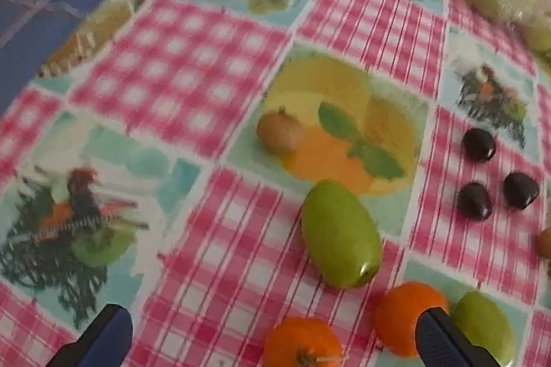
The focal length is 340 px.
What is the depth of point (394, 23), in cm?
25.9
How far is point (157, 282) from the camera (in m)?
0.167
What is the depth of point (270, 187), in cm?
19.4
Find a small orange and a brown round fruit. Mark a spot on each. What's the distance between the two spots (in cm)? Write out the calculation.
Small orange: at (399, 308), depth ≈ 15.1 cm
Brown round fruit: at (279, 130), depth ≈ 18.4 cm
Offset across the image ≈ 10.7 cm
Depth offset = 18.4 − 15.1 = 3.3 cm
Total distance = √(offset across the image² + depth offset²) = √(10.7² + 3.3²) = 11.2 cm
